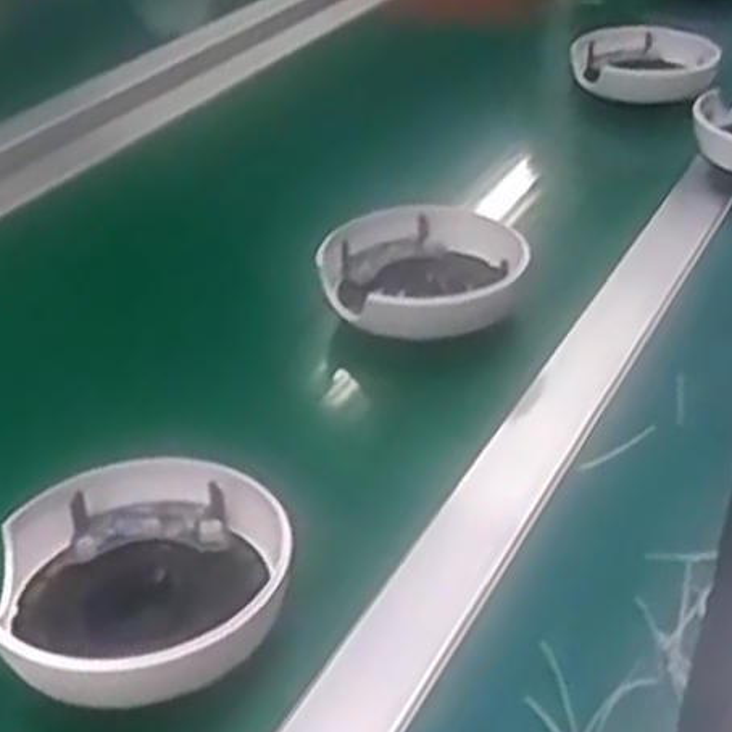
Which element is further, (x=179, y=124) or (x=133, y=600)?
(x=179, y=124)

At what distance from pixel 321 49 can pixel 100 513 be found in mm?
1140

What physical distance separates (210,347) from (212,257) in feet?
0.498

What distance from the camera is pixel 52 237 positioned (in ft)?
5.787

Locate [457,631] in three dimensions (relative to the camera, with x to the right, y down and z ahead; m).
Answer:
(0.036, 0.104, 0.490)

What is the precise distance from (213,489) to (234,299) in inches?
54.31

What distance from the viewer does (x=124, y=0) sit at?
1556 millimetres

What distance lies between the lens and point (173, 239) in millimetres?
1814

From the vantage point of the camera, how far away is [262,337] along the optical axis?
1932 millimetres

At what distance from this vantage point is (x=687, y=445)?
0.583 meters

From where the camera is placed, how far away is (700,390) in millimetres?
608

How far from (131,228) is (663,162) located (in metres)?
1.052

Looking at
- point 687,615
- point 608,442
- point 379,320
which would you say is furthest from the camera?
point 379,320

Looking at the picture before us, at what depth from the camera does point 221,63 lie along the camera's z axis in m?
1.582

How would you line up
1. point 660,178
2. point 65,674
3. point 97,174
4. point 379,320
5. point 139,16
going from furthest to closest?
point 97,174
point 139,16
point 660,178
point 379,320
point 65,674

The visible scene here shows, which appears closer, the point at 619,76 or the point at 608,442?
the point at 608,442

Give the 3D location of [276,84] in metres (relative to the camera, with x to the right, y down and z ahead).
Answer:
(-0.121, -0.378, 1.625)

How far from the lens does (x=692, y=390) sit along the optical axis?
1.991 feet

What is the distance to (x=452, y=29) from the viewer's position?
1522mm

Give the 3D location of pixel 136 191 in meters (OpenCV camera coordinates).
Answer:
(-0.327, -0.249, 1.742)

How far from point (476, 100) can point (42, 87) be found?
1.973 ft

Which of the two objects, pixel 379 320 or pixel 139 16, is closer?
pixel 379 320

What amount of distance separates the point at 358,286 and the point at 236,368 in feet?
4.141
